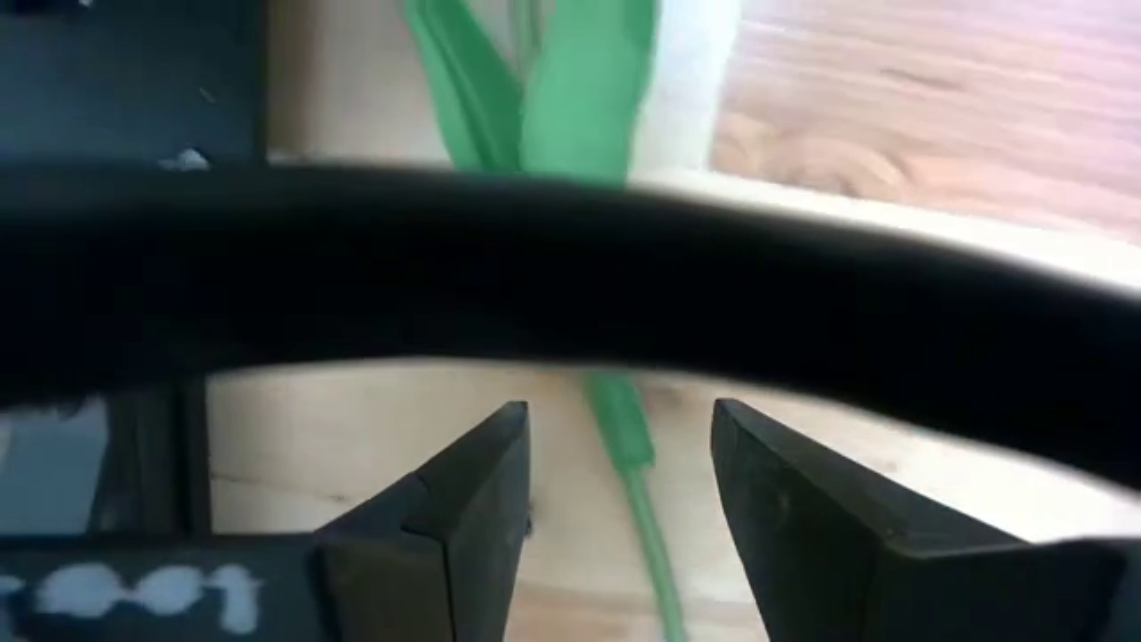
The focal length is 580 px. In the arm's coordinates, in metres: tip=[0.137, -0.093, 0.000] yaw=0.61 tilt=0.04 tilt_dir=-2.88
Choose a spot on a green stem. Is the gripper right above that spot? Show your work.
Green stem: at (624, 453)
Spot straight below the gripper: (624, 388)
Gap right in the image ≈ 0.000 m
Gap up in the image ≈ -0.016 m
Image right, in the arm's axes = (cos(yaw), sin(yaw)) = (cos(0.61), sin(0.61)) = (0.820, 0.573)
Image up, in the arm's axes = (-sin(yaw), cos(yaw)) = (-0.573, 0.820)
Move = gap right · image right + gap up · image up = 0.000 · (0.820, 0.573) + (-0.016) · (-0.573, 0.820) = (0.009, -0.013) m
New position = tip + move = (0.137, -0.093) + (0.009, -0.013) = (0.146, -0.106) m
Distance to move = √(0.009² + (-0.013)²) = 0.016 m
Lined up (within 0.02 m)? 0.016 < 0.02, so yes
